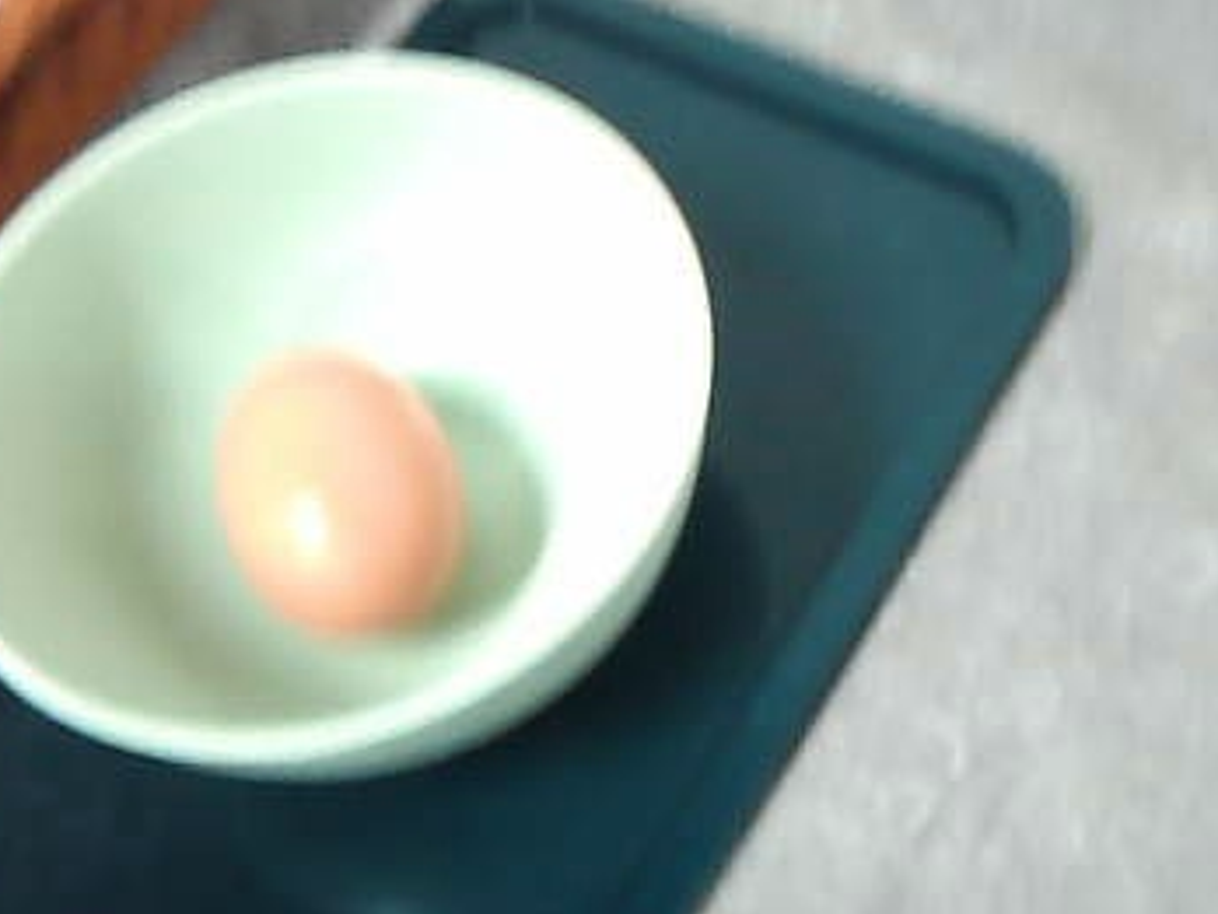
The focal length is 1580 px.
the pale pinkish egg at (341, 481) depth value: 27.1cm.
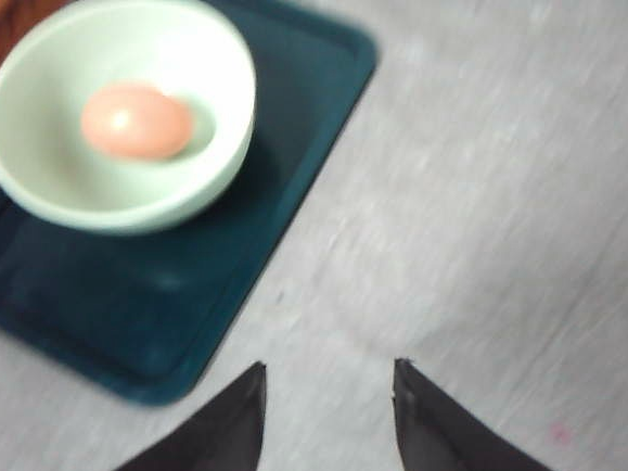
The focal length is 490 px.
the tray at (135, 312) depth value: 26.8cm.
